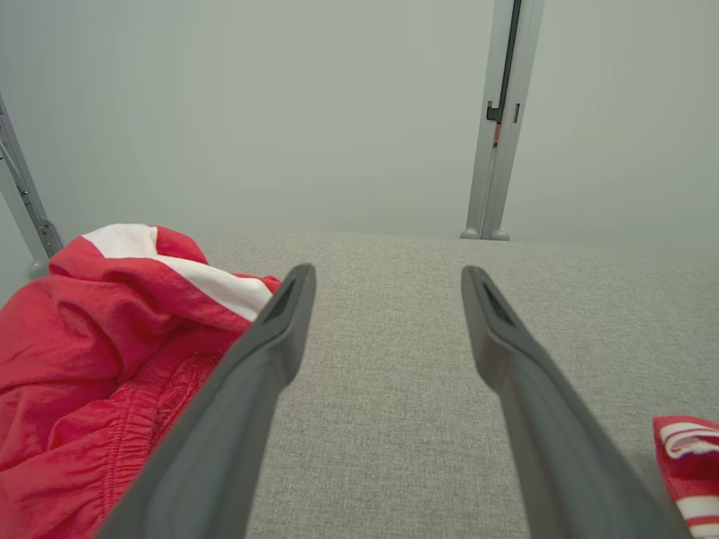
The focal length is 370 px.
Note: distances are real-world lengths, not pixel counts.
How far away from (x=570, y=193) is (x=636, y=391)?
0.60 m

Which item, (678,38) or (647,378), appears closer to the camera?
(647,378)

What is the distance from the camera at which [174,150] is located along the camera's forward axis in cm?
77.8

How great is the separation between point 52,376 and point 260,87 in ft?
2.13

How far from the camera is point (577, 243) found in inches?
30.73

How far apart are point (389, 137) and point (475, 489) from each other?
647mm

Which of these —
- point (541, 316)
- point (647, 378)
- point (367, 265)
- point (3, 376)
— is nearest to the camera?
point (3, 376)

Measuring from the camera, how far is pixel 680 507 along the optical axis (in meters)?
0.16

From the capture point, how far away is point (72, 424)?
187 mm

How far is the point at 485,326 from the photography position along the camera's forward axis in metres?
0.08

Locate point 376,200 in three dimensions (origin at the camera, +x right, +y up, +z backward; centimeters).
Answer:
(3.7, 15.1, -78.8)

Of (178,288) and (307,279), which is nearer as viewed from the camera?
(307,279)

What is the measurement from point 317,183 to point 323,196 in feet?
0.11

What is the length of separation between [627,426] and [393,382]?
0.497 feet

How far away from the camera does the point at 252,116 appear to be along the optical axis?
0.73 meters

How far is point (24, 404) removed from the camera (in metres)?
0.18

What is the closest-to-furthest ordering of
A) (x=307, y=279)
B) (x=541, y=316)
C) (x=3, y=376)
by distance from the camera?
(x=307, y=279), (x=3, y=376), (x=541, y=316)

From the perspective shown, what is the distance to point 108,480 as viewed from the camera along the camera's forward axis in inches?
6.80

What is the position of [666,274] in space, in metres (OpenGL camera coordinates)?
(0.339, -0.006, -0.383)

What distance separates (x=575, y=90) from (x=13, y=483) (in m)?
0.84

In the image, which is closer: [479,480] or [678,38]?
[479,480]

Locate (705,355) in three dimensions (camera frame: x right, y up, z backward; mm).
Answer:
(273, -68, -269)

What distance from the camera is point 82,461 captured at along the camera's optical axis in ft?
0.57
